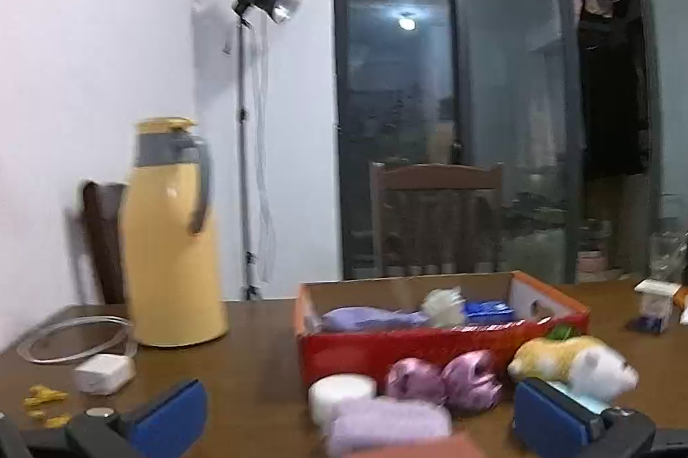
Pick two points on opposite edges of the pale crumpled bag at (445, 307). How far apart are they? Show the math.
True span ≈ 6.0 cm
Edges: (420, 310), (464, 306)
Span in pixels = √((464 - 420)² + (310 - 306)²) = 44 px
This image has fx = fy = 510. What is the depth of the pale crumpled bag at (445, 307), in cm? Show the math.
Distance from the camera = focal length × true span / span in pixels = 510 × 6.0 / 44 = 69.5 cm
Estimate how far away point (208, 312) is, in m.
0.68
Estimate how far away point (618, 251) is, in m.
2.78
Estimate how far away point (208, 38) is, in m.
1.95
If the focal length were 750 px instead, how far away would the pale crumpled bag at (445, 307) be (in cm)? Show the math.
Distance from the camera = focal length × true span / span in pixels = 750 × 6.0 / 44 = 102.3 cm
